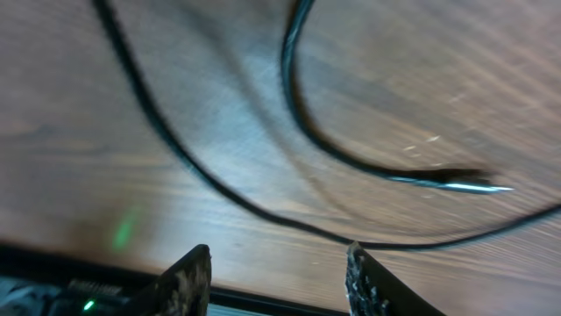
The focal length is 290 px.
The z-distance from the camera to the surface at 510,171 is 13.8 centimetres.
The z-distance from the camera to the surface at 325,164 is 14.7 centimetres.
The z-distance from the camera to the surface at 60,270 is 26.6 centimetres.
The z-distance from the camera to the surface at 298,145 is 13.9 centimetres.
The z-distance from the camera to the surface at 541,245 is 18.6 centimetres.
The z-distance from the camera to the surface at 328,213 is 18.2 centimetres.
